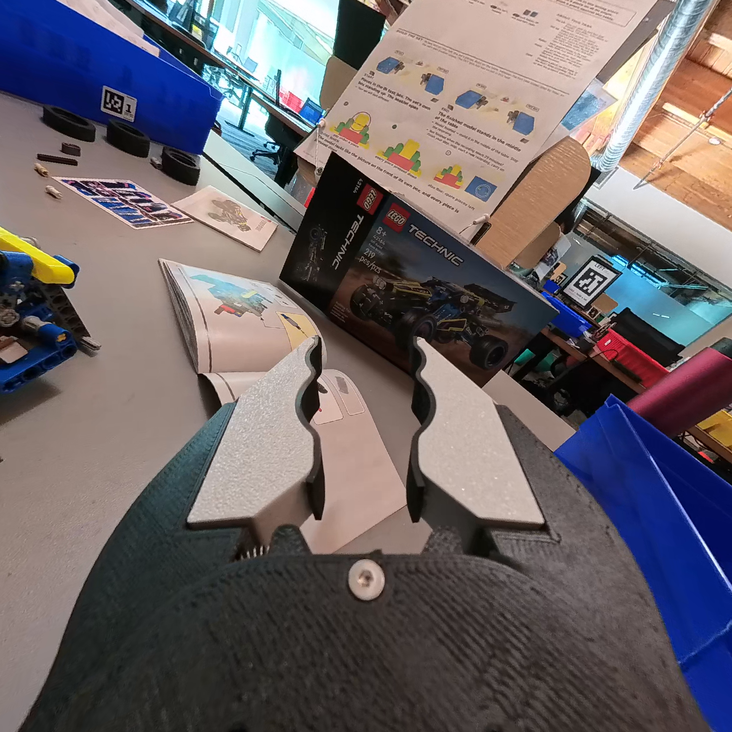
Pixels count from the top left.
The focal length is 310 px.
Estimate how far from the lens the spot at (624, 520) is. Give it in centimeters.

It's roughly 21.4 cm from the lens.

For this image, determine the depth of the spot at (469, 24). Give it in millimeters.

420 mm.

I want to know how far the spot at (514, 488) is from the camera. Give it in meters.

Maybe 0.068 m.

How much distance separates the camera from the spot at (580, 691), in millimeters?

That's 39 mm.

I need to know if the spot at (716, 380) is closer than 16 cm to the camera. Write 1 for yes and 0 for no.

0

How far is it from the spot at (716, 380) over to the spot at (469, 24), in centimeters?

The distance is about 55.1 cm.

